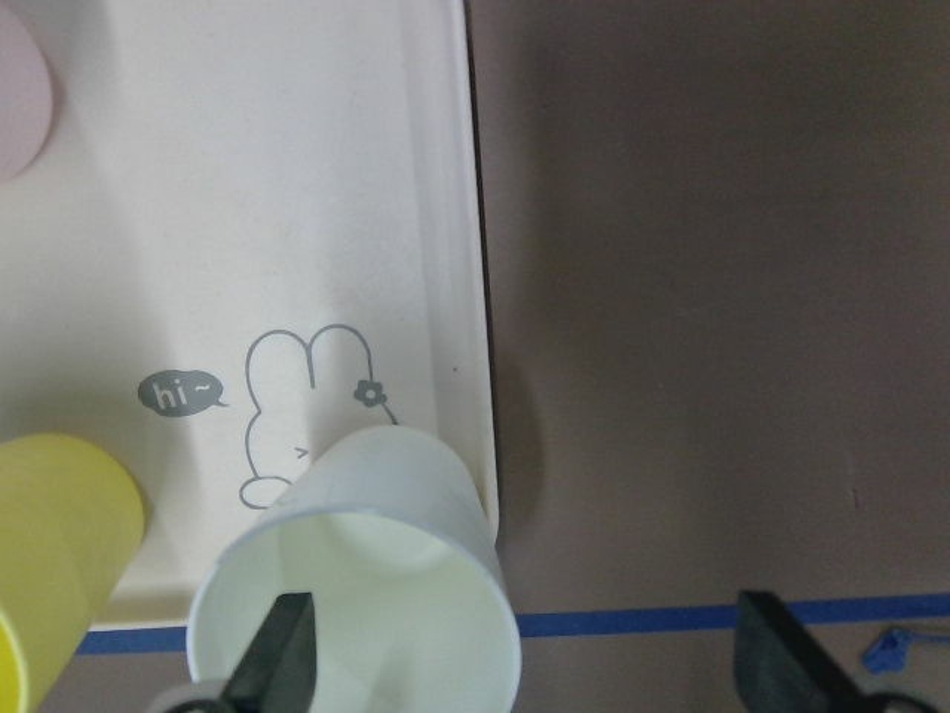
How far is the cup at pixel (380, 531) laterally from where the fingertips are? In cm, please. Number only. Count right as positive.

-4.8

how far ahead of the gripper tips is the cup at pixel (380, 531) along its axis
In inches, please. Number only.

3.2

